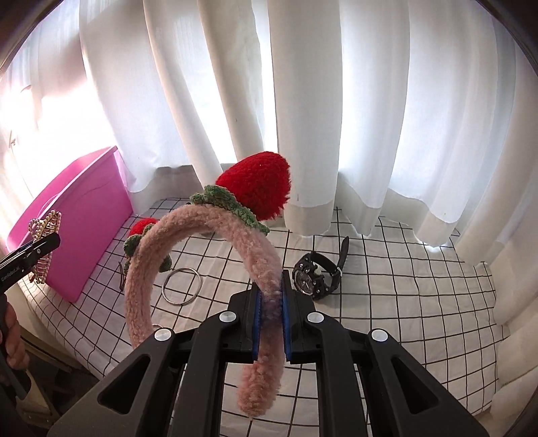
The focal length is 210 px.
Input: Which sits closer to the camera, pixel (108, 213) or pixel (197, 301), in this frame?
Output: pixel (197, 301)
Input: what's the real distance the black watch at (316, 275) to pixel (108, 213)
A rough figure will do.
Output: ~45 cm
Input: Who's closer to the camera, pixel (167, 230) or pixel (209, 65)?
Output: pixel (167, 230)
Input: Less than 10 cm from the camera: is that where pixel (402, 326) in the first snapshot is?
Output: no
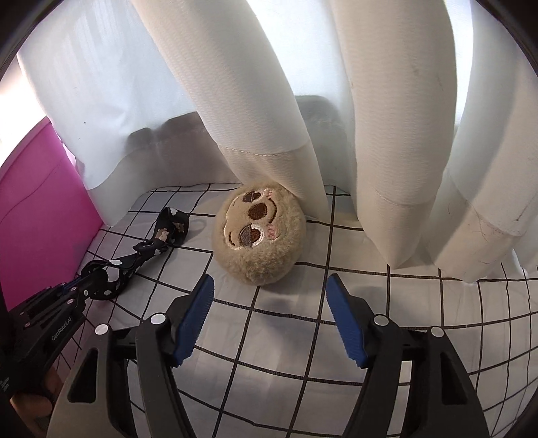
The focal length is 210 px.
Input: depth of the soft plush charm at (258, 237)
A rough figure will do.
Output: ~13 cm
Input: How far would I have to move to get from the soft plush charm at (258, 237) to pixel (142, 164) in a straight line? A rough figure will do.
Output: ~21 cm
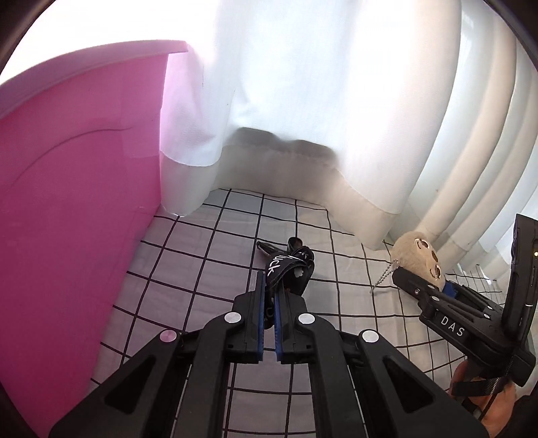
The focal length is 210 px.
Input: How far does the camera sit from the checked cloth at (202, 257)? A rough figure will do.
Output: ~20 cm
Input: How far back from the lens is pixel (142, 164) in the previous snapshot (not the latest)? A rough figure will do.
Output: ~23 cm
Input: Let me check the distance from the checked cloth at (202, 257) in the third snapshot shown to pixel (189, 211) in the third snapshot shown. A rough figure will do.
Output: ~6 cm
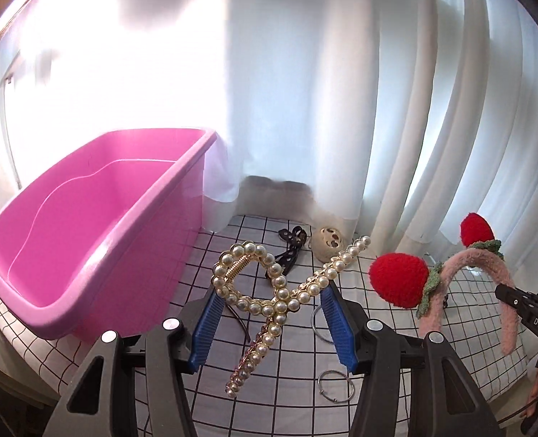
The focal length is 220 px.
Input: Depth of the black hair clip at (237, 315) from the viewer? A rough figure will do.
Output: ~28 cm
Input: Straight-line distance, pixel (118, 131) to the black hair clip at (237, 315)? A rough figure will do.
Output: ~39 cm
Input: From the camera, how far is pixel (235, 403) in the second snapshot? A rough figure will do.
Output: ~10 cm
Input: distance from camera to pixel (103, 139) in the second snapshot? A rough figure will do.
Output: ~17 cm
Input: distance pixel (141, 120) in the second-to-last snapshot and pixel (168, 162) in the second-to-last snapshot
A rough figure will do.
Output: ~7 cm
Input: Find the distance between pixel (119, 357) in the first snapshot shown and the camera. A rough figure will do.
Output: ~21 cm
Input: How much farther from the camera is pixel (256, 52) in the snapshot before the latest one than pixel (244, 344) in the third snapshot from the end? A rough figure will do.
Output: 4 cm
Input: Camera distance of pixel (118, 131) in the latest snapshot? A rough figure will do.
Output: ~33 cm
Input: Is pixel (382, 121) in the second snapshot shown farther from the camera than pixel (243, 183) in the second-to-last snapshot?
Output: no
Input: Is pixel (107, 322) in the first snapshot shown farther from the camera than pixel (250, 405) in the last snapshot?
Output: yes
